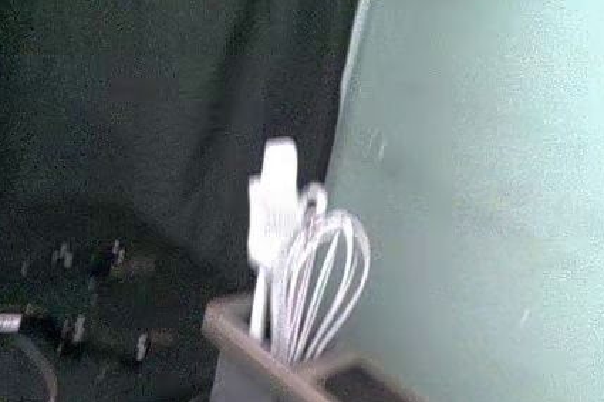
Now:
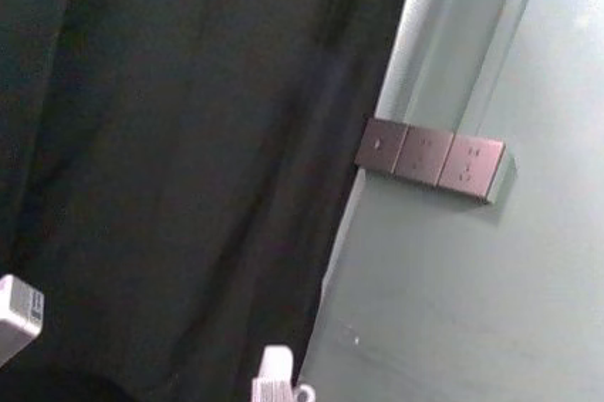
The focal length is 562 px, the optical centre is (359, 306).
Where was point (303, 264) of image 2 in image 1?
[317, 62]
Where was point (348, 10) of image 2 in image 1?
out of view
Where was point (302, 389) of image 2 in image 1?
[311, 192]
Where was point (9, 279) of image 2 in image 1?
out of view
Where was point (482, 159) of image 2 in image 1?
out of view
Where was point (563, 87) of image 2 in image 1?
out of view
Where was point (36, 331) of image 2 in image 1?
out of view
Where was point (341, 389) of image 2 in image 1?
[367, 204]
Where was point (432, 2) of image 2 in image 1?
out of view
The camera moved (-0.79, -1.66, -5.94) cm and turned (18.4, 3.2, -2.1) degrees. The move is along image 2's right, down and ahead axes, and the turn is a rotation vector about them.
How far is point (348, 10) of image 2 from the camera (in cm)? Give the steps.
Same point in image 1: out of view, so can't triangulate
Estimated depth ≈ 91.6 cm
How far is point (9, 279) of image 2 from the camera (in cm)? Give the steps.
Same point in image 1: out of view, so can't triangulate
Estimated depth ≈ 32.7 cm
